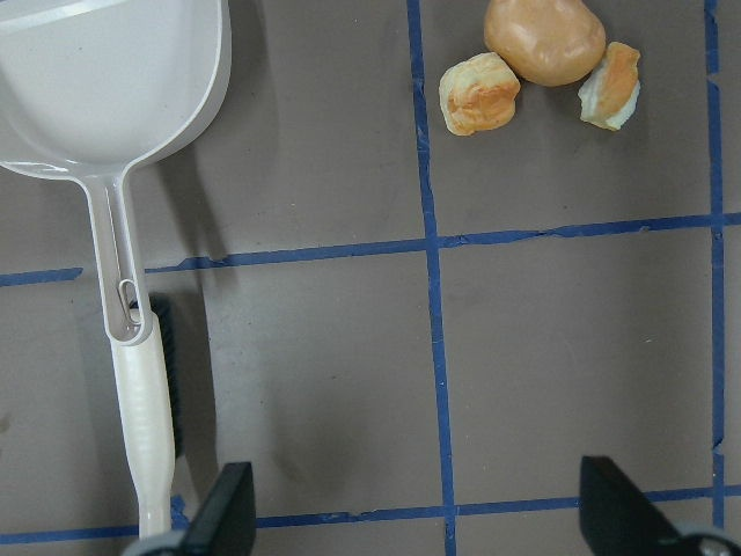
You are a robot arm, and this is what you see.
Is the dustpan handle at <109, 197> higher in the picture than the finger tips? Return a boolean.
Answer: True
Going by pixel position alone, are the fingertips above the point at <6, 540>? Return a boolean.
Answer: True
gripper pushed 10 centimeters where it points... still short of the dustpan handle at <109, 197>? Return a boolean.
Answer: True
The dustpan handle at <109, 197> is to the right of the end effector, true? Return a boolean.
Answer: False
